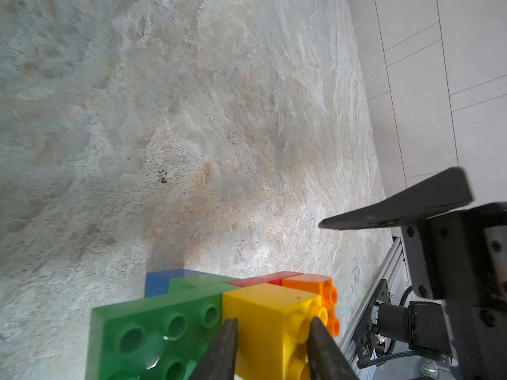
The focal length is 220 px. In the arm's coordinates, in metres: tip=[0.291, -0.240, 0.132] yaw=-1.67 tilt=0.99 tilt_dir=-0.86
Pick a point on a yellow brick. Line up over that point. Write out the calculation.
Yellow brick: pixel (274, 311)
Spot straight below the gripper: (165, 289)
Gap right in the picture ≈ -0.013 m (measured in the arm's xy plane; from this camera angle, the point appears right of the landing spot)
Gap up in the picture ≈ 0.010 m (measured in the arm's xy plane; from this camera angle, the point appears below the landing spot)
Picture right, in the arm's axes = (cos(yaw), sin(yaw)) = (cos(-1.67), sin(-1.67)) = (-0.099, -0.995)
Picture up, in the arm's axes = (-sin(yaw), cos(yaw)) = (0.995, -0.099)
Move = gap right × picture right + gap up × picture up = -0.013 × (-0.099, -0.995) + 0.010 × (0.995, -0.099) = (0.011, 0.012) m
Target = tip + move = (0.291, -0.240) + (0.011, 0.012) = (0.302, -0.228) m
Length of the move = √(0.011² + 0.012²) = 0.016 m
Lined up before the move (within 0.02 m)? 0.016 < 0.02, so yes
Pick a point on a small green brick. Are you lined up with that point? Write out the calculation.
Small green brick: pixel (151, 336)
Spot straight below the gripper: (165, 289)
Gap right in the picture ≈ -0.043 m
Gap up in the picture ≈ 0.003 m
Picture right, in the arm's axes = (cos(yaw), sin(yaw)) = (cos(-1.67), sin(-1.67)) = (-0.099, -0.995)
Picture up, in the arm's axes = (-sin(yaw), cos(yaw)) = (0.995, -0.099)
Move = gap right × picture right + gap up × picture up = -0.043 × (-0.099, -0.995) + 0.003 × (0.995, -0.099) = (0.007, 0.042) m
Target = tip + move = (0.291, -0.240) + (0.007, 0.042) = (0.298, -0.198) m
Length of the move = √(0.007² + 0.042²) = 0.043 m
Lined up (within 0.02 m)? 0.043 ≥ 0.02, so no
